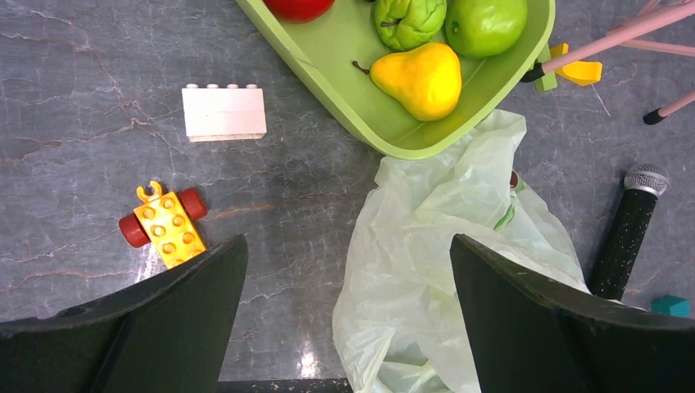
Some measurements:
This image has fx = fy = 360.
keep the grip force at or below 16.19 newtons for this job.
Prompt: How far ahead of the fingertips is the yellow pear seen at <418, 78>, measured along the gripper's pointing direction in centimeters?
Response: Approximately 21.5 centimetres.

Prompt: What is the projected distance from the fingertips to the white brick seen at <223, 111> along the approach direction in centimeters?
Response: Approx. 16.0 centimetres.

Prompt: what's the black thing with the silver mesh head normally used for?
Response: it's a microphone, used for picking up someone's voice when they sing or speak.

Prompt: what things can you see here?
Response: there's a green bin with a yellow pear and other produce, a thin plastic bag, a white toy brick, a yellow toy piece with red wheels, a microphone, some pink legs and a small teal block.

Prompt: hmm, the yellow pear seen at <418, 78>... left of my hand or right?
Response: Looks like right.

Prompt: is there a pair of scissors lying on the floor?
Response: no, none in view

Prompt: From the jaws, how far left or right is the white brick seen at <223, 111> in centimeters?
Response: 10.4 centimetres to the left, approximately.

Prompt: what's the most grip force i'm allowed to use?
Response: you can use up to 16.19 newtons.

